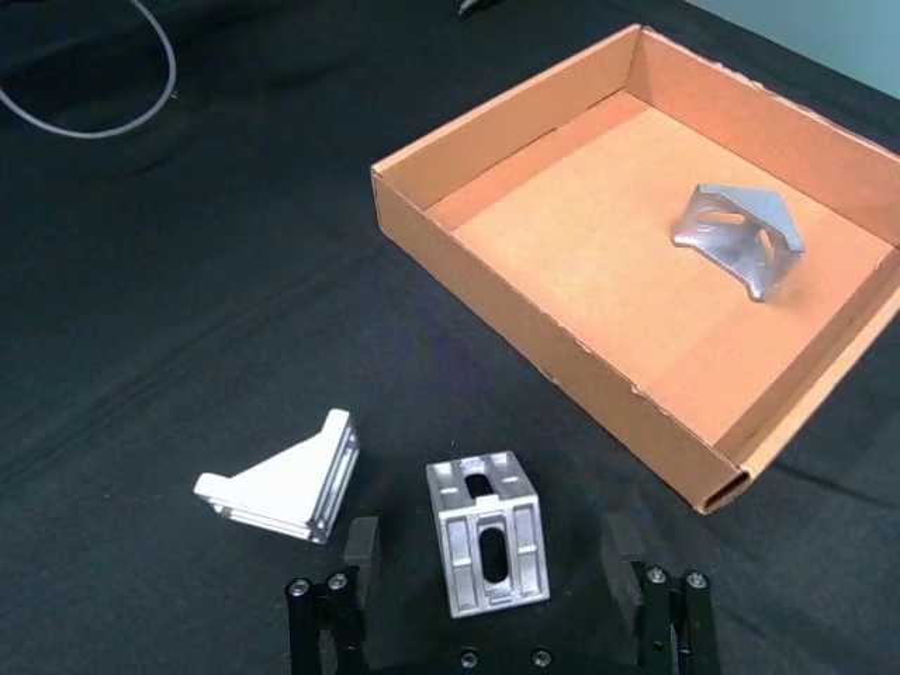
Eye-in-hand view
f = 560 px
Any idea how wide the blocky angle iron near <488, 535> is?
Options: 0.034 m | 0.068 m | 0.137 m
0.034 m
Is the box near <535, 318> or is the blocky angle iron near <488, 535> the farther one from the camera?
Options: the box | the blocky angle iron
the box
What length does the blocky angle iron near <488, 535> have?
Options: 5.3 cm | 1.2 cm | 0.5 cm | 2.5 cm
5.3 cm
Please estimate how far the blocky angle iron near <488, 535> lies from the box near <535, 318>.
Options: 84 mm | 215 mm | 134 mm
84 mm
